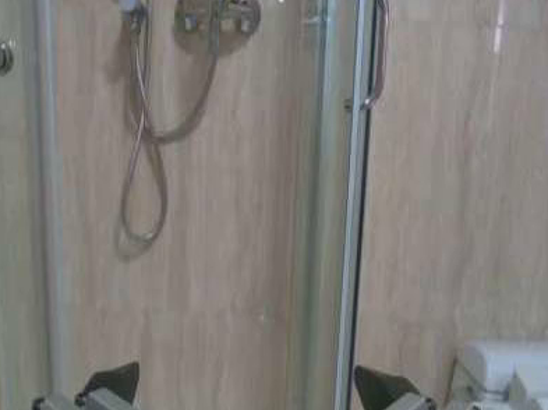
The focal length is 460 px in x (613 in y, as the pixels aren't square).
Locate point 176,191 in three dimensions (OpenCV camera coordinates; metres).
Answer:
(-0.247, -0.025, 1.133)

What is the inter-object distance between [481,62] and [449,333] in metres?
0.530

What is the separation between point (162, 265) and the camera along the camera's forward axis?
44.77 inches

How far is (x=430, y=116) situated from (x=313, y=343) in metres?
0.524

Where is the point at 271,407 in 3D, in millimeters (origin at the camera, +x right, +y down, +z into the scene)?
(-8, 402, 1191)

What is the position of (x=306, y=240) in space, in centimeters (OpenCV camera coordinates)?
(7.9, 6.8, 116.0)

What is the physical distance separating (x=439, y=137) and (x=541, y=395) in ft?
1.633

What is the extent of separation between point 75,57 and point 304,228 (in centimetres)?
65.0

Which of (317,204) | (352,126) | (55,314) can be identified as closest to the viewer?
(55,314)

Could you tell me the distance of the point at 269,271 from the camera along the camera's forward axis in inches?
46.16

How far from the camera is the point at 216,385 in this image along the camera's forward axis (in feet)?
3.840

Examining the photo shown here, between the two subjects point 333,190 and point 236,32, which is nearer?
point 333,190

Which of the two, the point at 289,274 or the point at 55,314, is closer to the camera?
the point at 55,314

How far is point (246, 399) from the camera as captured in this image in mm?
1182

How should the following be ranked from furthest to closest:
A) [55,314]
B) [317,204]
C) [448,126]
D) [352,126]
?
[448,126] → [317,204] → [352,126] → [55,314]

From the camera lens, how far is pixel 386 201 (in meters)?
1.208

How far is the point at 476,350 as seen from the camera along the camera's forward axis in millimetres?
1158

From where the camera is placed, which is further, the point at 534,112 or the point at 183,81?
the point at 534,112

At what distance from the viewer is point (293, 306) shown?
3.874 ft

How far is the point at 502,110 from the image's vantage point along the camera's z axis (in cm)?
122.8

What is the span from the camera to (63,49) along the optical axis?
3.422 feet

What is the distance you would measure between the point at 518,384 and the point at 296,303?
0.504 meters

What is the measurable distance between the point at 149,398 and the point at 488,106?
103.6cm
